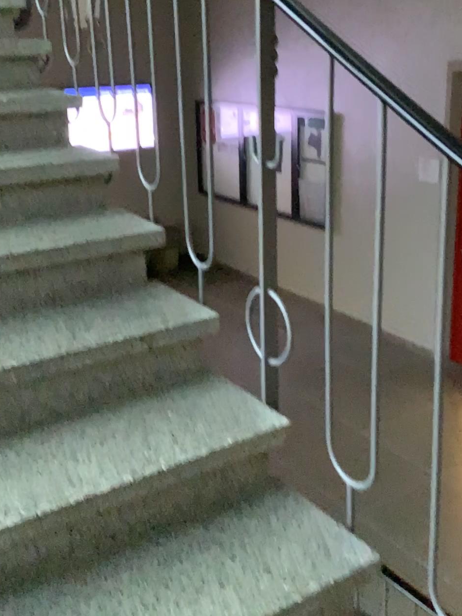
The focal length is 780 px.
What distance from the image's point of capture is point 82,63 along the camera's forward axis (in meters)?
2.46

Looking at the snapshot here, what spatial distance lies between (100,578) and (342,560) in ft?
1.53

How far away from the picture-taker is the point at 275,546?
5.28 ft

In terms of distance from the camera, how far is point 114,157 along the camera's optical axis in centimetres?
225

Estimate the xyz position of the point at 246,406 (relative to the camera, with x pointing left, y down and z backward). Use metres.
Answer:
(-0.04, 0.23, -1.82)

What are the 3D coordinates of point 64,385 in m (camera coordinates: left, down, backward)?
(0.37, 0.17, -1.74)

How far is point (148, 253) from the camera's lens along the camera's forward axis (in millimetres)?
2211

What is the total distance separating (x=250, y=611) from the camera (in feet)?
4.73

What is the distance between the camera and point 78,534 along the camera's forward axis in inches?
59.8

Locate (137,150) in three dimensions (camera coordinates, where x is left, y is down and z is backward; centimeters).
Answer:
(28, -46, -227)

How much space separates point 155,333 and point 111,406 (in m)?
0.19

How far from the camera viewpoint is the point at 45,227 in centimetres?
214

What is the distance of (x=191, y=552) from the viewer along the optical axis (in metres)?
1.60

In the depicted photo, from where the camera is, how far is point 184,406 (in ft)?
6.02
